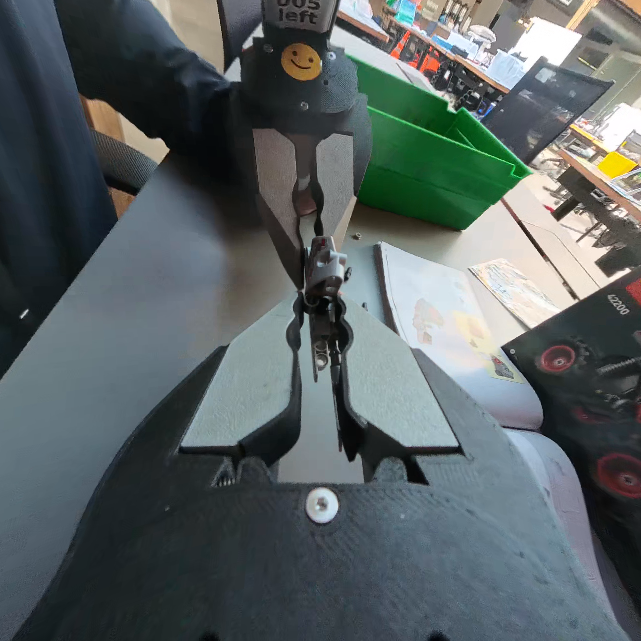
The green bin near (433, 163) is at a depth of 31 cm.
The assembly near (324, 267) has a depth from the camera of 12 cm.
The sticker sheet near (517, 291) has a depth from the camera of 37 cm.
In camera coordinates, the surface at (441, 188) has a depth of 35 cm.
